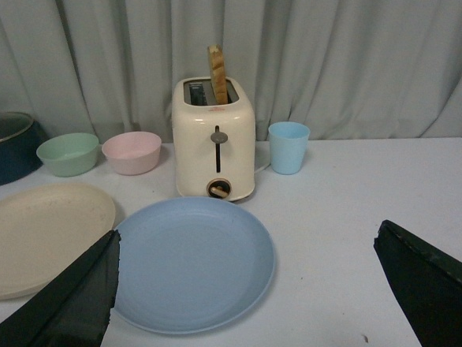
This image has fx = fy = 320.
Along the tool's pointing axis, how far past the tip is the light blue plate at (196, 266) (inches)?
8.3 in.

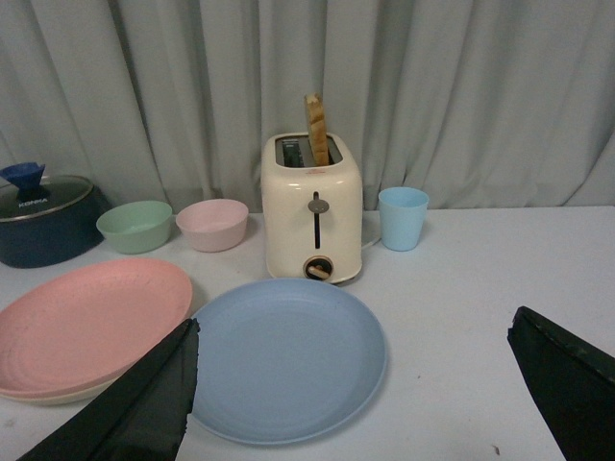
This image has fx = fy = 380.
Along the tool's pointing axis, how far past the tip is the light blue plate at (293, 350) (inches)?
9.1 in.

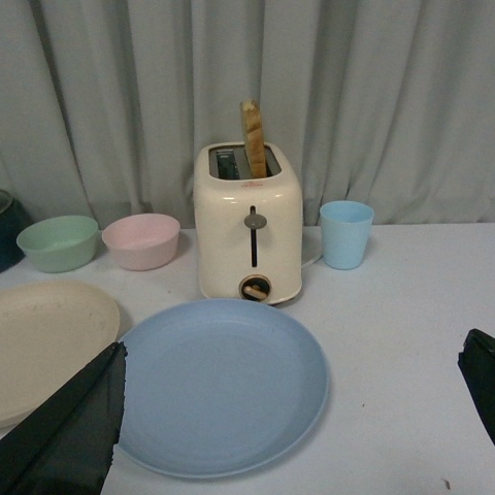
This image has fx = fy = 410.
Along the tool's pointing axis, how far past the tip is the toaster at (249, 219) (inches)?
12.9 in.

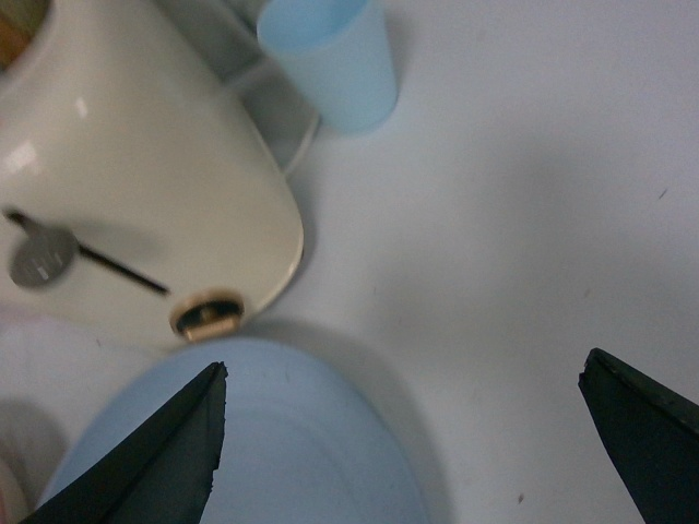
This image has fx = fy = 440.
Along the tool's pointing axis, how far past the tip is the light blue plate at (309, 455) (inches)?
2.7 in.

